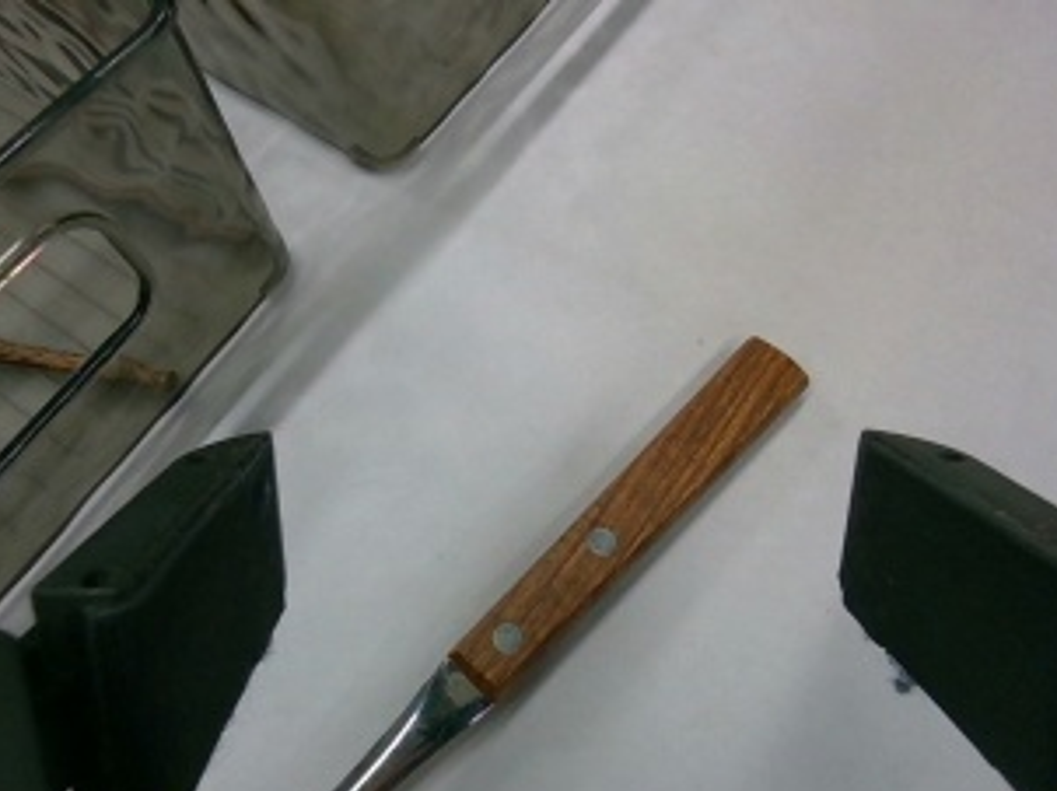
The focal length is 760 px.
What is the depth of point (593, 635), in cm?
15.6
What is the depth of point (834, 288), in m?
0.185
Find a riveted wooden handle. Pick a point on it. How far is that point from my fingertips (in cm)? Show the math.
Where the fingertips would meet: at (572, 463), depth ~ 11.2 cm
Riveted wooden handle: at (757, 379), depth ~ 16.6 cm
Forward = object depth - fingertip depth = 16.6 - 11.2 = 5.4 cm
Right of the fingertips ~ 4.6 cm
Down from the fingertips ~ -1.5 cm
Straight-line distance = sqrt(forward**2 + right**2 + down**2) = sqrt(5.4**2 + 4.6**2 + (-1.5)**2) = 7.3 cm
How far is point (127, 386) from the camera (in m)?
0.161
